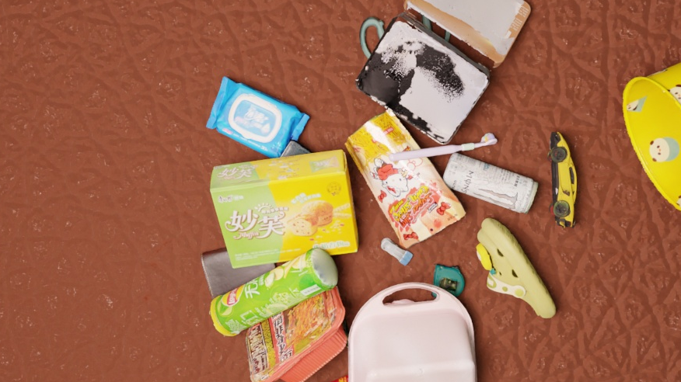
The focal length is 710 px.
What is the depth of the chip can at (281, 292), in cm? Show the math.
Edges: (213, 322), (334, 262)
Real size across the view ≈ 21.9 cm
Size in pixels = √((334 − 213)² + (322 − 262)²) = 135 px
Depth = focal length × real size / size in pixels = 710 × 21.9 / 135 = 115.2 cm
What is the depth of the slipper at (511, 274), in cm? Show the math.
Edges: (486, 217), (549, 318)
Real size across the view ≈ 19.1 cm
Size in pixels = √((549 − 486)² + (318 − 217)²) = 119 px
Depth = focal length × real size / size in pixels = 710 × 19.1 / 119 = 114.0 cm
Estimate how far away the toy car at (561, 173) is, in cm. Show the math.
Edges: (560, 132), (566, 227)
Real size across the view ≈ 15.1 cm
Size in pixels = √((566 − 560)² + (227 − 132)²) = 95 px
Depth = focal length × real size / size in pixels = 710 × 15.1 / 95 = 112.9 cm
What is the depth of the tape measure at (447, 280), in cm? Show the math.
Edges: (455, 266), (455, 297)
Real size across the view ≈ 5.2 cm
Size in pixels = 297 − 266 = 31 px
Depth = focal length × real size / size in pixels = 710 × 5.2 / 31 = 119.1 cm
